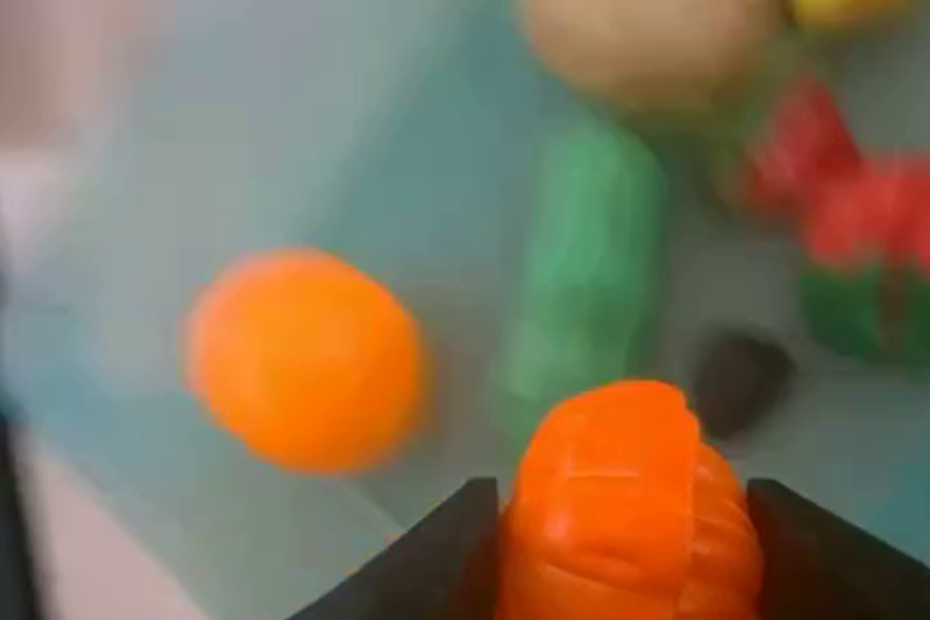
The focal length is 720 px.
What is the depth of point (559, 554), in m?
0.090
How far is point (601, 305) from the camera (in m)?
0.167
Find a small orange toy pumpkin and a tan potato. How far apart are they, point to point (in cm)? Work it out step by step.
Small orange toy pumpkin: at (628, 590), depth ~ 8.8 cm
Tan potato: at (653, 54), depth ~ 15.9 cm
Difference across the image ~ 10.0 cm
Depth difference = 15.9 - 8.8 = 7.1 cm
Total distance = sqrt(difference across the image**2 + depth difference**2) = sqrt(10.0**2 + 7.1**2) = 12.3 cm
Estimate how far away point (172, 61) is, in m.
0.252
